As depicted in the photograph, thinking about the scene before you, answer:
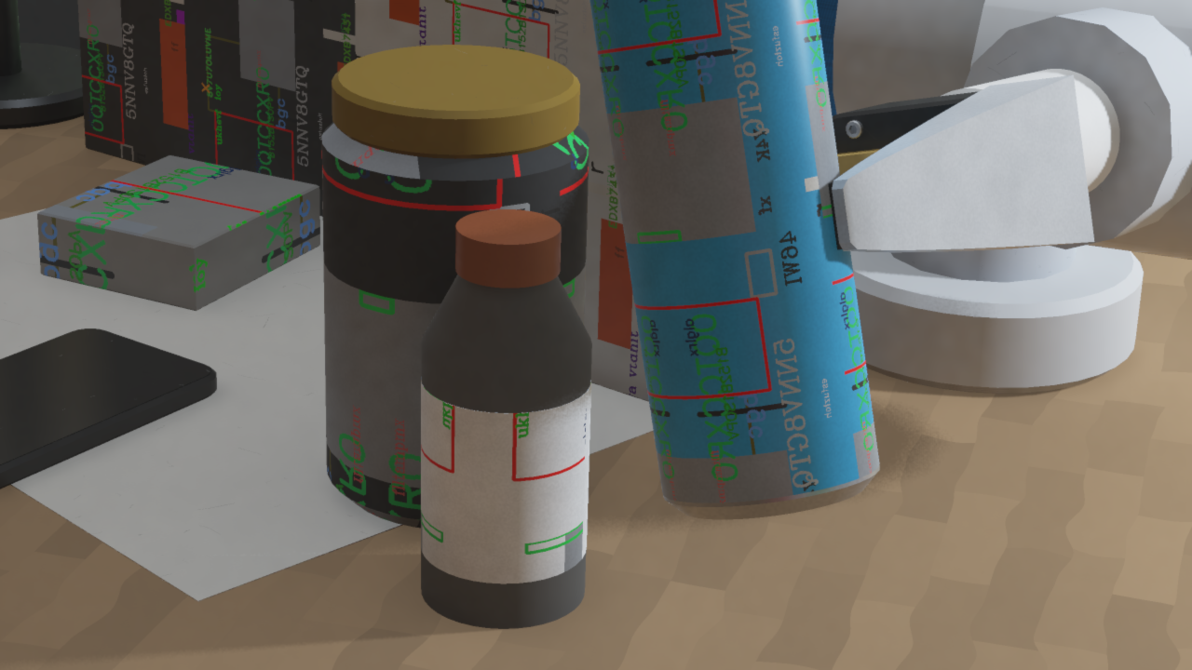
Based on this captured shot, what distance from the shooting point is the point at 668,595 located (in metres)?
0.745

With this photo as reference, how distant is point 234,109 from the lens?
1.063 metres

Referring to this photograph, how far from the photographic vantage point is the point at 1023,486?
0.823 metres

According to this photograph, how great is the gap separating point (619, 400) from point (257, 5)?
0.272m

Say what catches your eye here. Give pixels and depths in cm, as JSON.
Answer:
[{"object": "box", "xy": [179, 232], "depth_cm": 95.0}]

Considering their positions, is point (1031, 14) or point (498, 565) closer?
point (498, 565)

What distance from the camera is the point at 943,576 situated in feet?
2.496

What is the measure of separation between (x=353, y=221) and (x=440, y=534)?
10.1 centimetres

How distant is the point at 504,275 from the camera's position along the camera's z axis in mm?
691

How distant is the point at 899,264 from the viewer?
3.002 feet

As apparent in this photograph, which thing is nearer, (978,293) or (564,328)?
(564,328)

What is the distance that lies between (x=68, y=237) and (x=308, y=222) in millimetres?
99

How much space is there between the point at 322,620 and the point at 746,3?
0.838ft

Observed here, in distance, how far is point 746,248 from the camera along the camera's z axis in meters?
0.566

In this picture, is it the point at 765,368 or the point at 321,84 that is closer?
the point at 765,368

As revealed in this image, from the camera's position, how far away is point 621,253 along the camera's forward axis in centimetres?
86.5

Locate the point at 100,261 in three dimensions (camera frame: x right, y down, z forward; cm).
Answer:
(-19.3, -2.9, 96.0)

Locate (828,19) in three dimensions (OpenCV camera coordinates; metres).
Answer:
(0.097, -0.132, 1.028)
